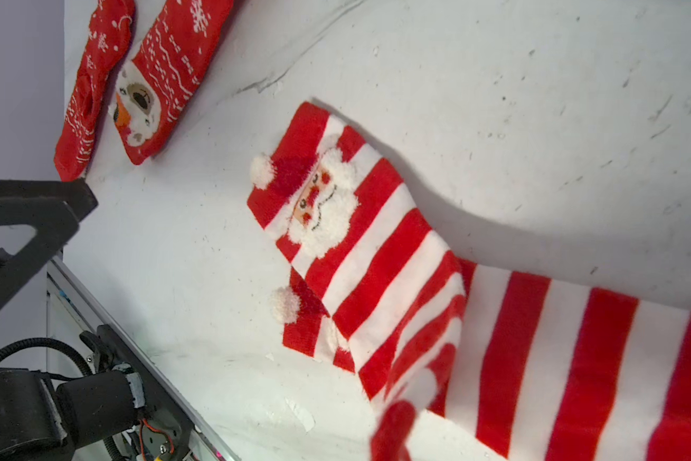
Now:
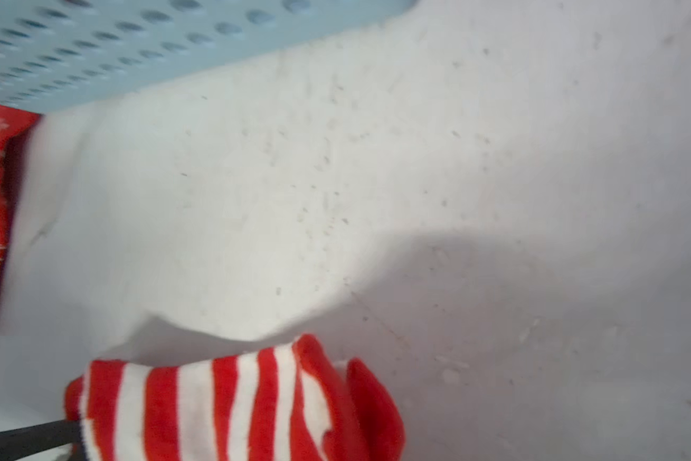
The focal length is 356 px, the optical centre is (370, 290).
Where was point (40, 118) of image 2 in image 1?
out of view
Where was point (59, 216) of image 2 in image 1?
[287, 77]
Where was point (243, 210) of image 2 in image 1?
[580, 170]
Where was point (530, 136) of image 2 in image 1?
out of view
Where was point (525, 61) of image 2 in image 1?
out of view
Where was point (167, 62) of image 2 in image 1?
out of view
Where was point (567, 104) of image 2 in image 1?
out of view
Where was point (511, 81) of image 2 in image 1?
out of view
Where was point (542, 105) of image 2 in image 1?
out of view
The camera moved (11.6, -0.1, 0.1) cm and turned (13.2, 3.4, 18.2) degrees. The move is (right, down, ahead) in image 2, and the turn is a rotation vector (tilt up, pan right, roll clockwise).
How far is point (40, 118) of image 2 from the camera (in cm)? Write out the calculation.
Match in image 1: out of view, so can't triangulate
Estimated depth ≈ 24.3 cm
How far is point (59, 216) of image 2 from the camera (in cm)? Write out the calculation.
Match in image 1: (287, 77)
Lens distortion: small, but non-square pixels can throw off triangulation
Estimated depth ≈ 24.1 cm
